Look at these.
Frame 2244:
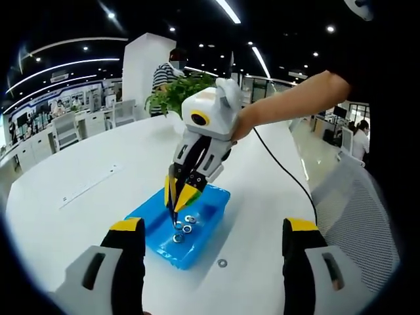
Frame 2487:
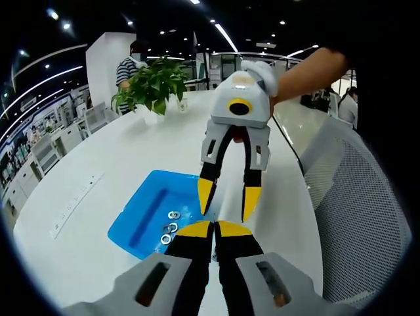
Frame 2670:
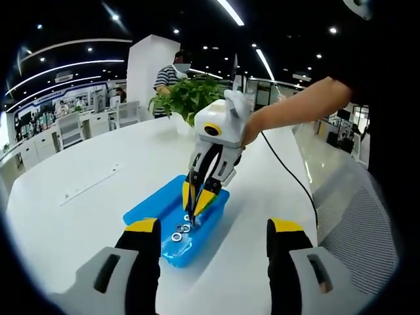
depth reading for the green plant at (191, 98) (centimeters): 57.7
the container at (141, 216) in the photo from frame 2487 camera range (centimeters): 22.0
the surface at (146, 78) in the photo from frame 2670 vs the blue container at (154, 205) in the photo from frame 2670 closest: blue container at (154, 205) in the photo from frame 2670
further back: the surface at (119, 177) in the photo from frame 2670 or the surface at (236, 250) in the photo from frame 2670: surface at (119, 177) in the photo from frame 2670
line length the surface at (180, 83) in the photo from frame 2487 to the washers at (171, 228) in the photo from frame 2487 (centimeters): 58.1
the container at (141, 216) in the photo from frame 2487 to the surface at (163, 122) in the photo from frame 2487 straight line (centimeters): 55.2
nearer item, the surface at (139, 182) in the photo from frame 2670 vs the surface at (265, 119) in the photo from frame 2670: surface at (265, 119) in the photo from frame 2670
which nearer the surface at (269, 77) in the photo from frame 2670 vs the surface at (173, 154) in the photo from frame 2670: surface at (173, 154) in the photo from frame 2670
